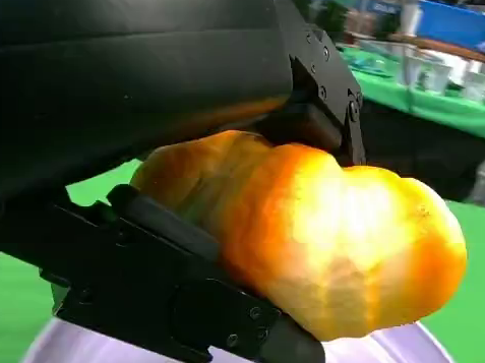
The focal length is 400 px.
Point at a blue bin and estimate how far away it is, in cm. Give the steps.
Position in the image: (479, 32)
Edge pixels: (469, 47), (476, 13)
Size in pixels = sqrt((476 - 469)^2 + (47 - 13)^2) = 35 px
Physical size: about 6.7 cm
Depth = focal length * physical size / size in pixels = 400 * 6.7 / 35 = 76.6 cm
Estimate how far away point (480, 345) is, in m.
0.259
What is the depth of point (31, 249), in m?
0.072
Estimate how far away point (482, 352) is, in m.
0.254
